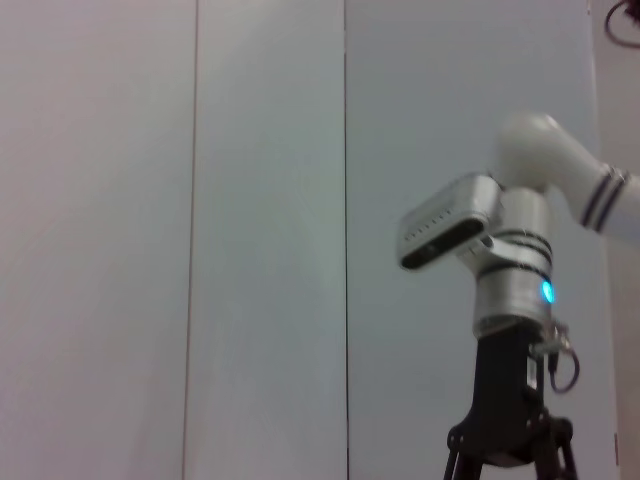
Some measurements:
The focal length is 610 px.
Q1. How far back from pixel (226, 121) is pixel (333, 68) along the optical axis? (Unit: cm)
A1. 28.6 centimeters

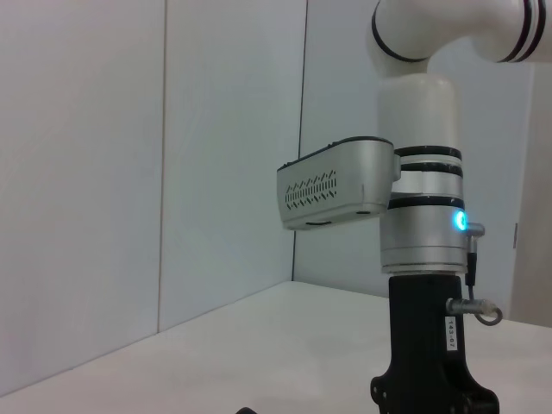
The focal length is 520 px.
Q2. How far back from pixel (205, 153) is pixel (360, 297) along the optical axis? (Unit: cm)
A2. 19.3 centimeters

